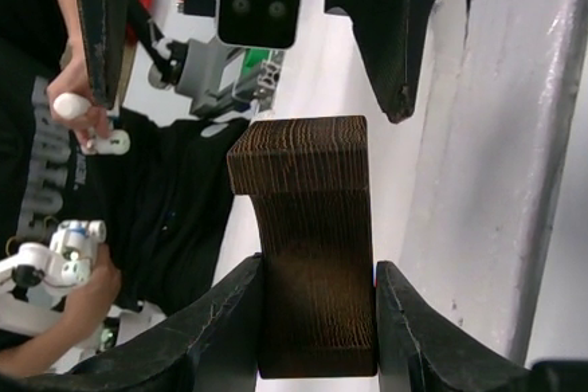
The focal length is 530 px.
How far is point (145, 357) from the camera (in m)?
0.079
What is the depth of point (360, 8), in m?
0.175
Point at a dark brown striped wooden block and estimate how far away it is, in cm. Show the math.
Location: (305, 189)
Opposite edges: (296, 118), (307, 377)
Size in pixels = √((307 − 296)² + (377 − 118)²) = 259 px
Physical size ≈ 6.5 cm
Distance = focal length × physical size ÷ size in pixels = 530 × 6.5 ÷ 259 = 13.3 cm
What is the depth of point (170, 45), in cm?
88.0
